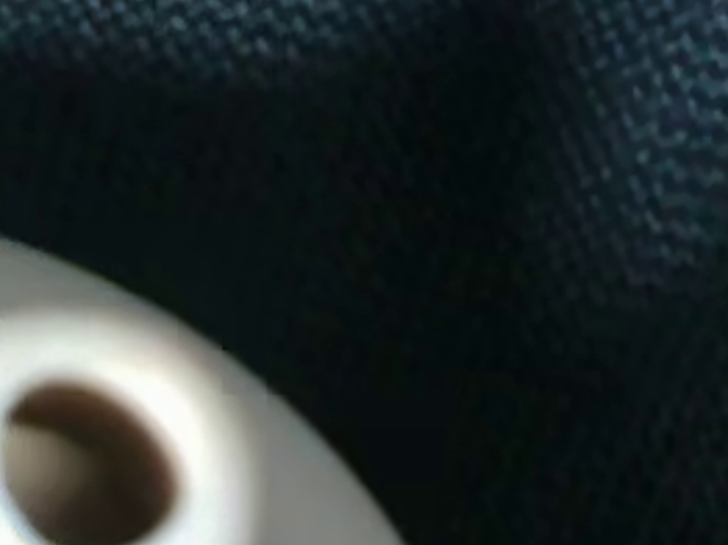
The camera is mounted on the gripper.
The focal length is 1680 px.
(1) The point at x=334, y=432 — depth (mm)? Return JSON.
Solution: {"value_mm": 121}
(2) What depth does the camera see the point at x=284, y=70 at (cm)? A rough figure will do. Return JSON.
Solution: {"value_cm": 11}
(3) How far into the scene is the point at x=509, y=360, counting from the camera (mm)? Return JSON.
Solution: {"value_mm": 120}
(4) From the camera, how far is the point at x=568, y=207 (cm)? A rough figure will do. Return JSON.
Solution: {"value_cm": 12}
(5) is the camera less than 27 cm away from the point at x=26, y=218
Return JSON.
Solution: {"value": true}
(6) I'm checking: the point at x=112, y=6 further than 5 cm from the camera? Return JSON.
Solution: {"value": true}
